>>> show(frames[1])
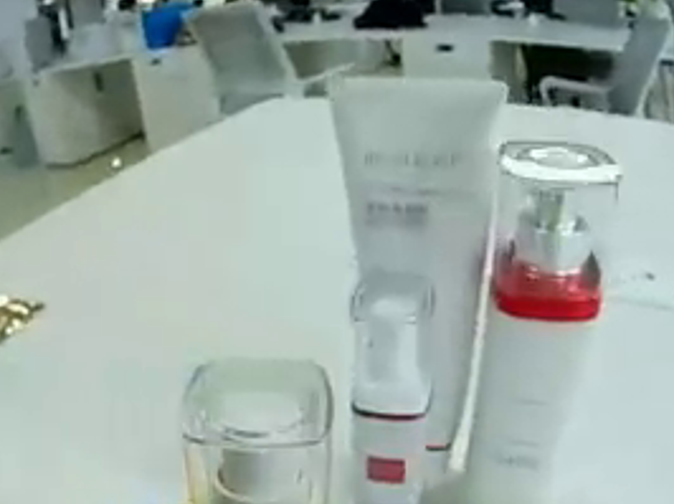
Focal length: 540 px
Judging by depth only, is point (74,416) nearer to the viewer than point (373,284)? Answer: No.
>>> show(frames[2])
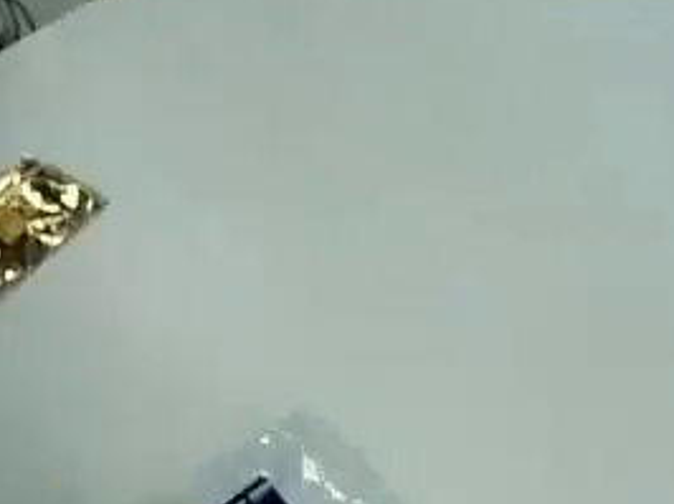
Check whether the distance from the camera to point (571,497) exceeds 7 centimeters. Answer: Yes.
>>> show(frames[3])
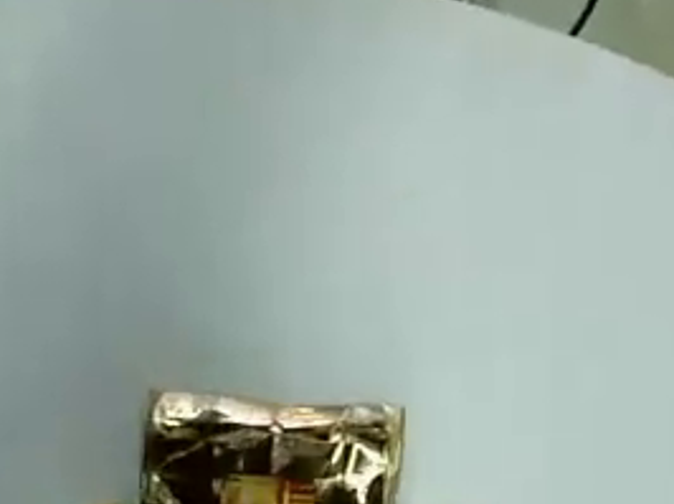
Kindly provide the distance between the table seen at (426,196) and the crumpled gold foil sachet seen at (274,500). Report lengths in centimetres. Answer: It comes to 9.3 centimeters.
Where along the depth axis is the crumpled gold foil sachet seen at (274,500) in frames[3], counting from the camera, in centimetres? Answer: About 11.6 centimeters.
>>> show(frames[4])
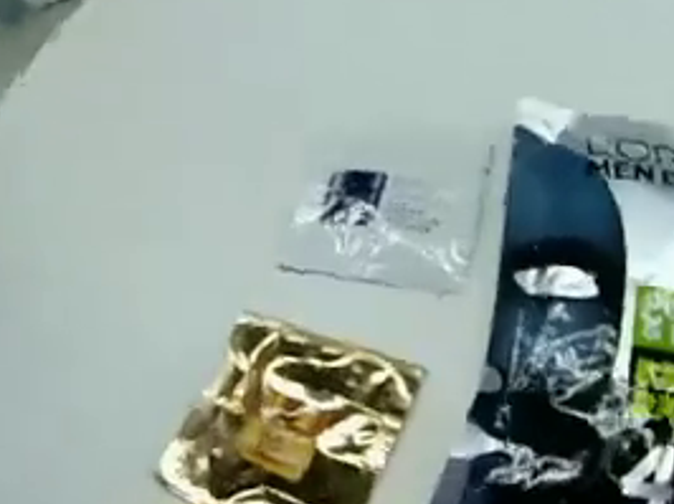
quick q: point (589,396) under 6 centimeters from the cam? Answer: No.
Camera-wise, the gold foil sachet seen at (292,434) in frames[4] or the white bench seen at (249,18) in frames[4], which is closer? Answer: The gold foil sachet is closer to the camera.
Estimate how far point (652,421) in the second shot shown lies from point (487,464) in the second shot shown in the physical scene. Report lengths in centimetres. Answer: Looks like 6.3 centimeters.
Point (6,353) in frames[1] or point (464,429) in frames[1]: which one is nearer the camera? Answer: Point (464,429) in frames[1], it seems.
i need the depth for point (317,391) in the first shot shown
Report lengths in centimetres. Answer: About 9.6 centimeters from the camera.
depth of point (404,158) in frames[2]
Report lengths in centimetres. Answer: 22.4 centimeters, roughly.
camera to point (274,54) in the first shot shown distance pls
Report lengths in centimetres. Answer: Close to 174.4 centimeters.
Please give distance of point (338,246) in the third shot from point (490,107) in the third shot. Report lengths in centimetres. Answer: That's roughly 7.3 centimeters.
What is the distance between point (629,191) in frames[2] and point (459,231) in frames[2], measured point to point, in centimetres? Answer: It comes to 9.0 centimeters.
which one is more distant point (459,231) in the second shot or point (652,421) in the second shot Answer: Point (459,231) in the second shot, it's more distant.
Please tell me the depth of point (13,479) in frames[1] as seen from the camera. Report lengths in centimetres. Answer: Its depth is about 24.5 centimeters.
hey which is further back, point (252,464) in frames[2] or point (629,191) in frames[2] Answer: Point (629,191) in frames[2].
